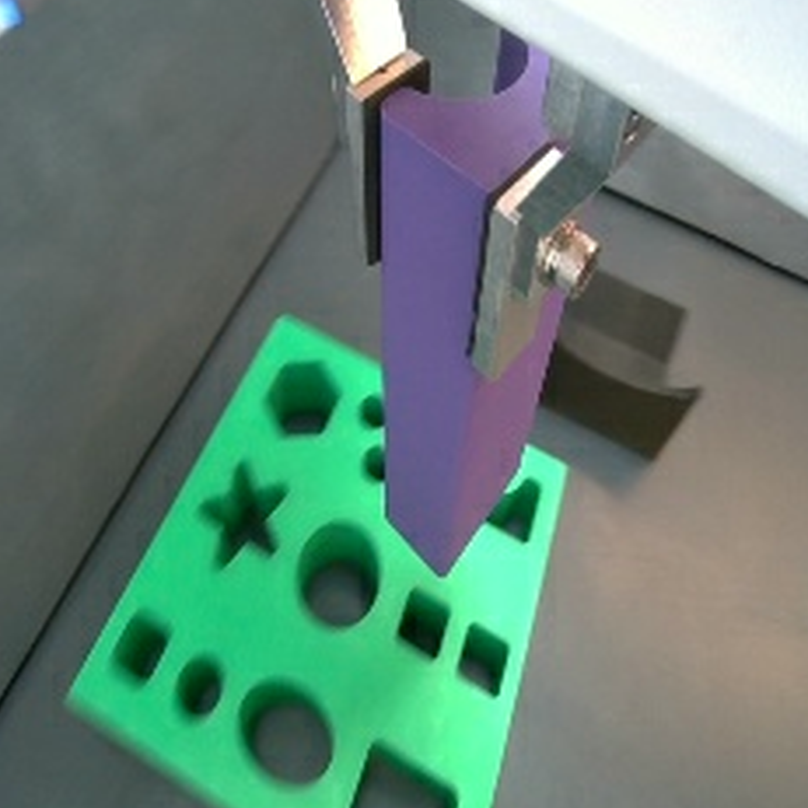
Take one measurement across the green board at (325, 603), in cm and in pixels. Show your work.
Physical span ≈ 22.8 cm
Edges: (167, 518), (511, 704)
Span in pixels = √((511 − 167)² + (704 − 518)²) = 391 px
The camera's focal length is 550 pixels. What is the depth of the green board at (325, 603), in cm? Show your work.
Depth = focal length × physical span / span in pixels = 550 × 22.8 / 391 = 32.1 cm
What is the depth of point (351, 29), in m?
0.124
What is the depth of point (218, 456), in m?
0.368
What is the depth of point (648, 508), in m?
0.433
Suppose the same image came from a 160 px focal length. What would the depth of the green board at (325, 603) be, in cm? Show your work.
Depth = focal length × physical span / span in pixels = 160 × 22.8 / 391 = 9.3 cm
